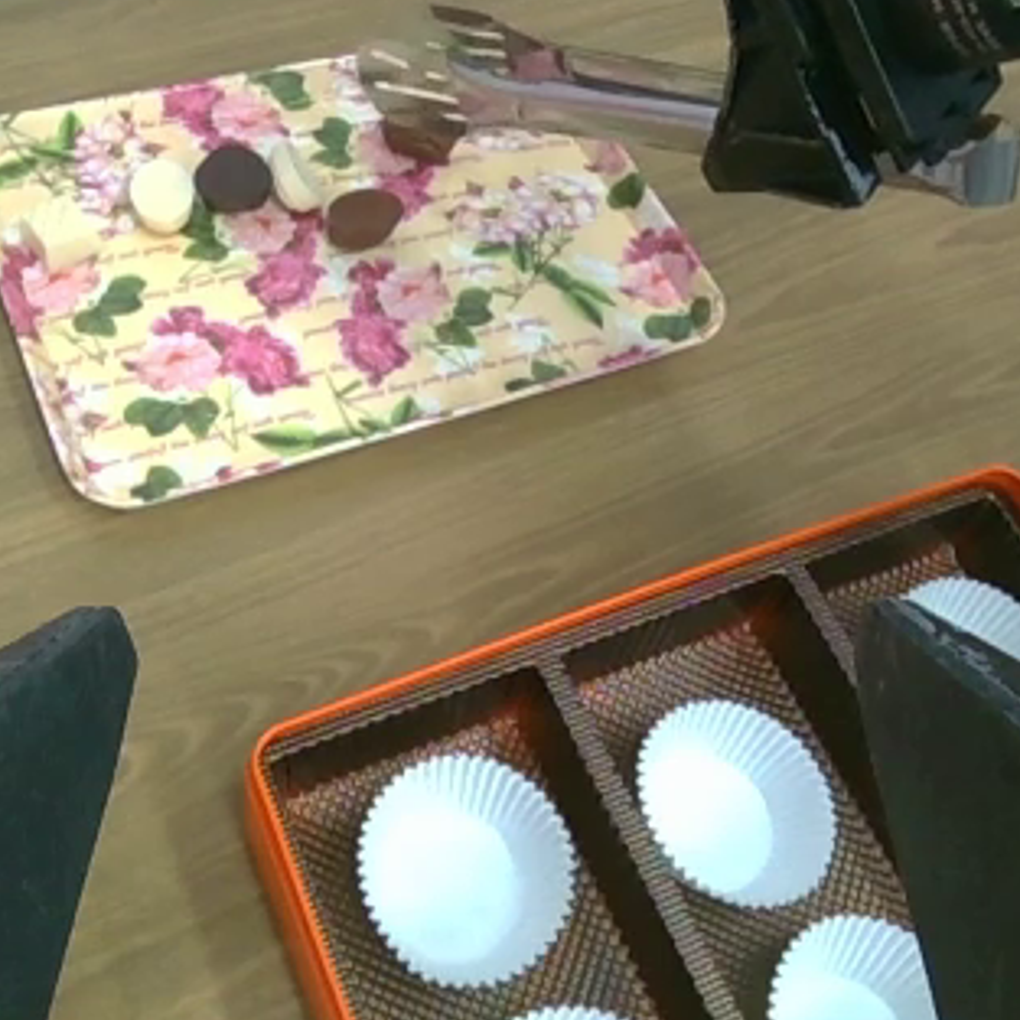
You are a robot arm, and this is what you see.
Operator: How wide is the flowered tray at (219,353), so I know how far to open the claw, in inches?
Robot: 11.6 in
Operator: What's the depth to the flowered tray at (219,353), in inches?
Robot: 20.6 in
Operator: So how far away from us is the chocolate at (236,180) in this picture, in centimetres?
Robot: 55.5 cm
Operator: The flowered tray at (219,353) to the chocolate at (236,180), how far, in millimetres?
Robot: 85 mm
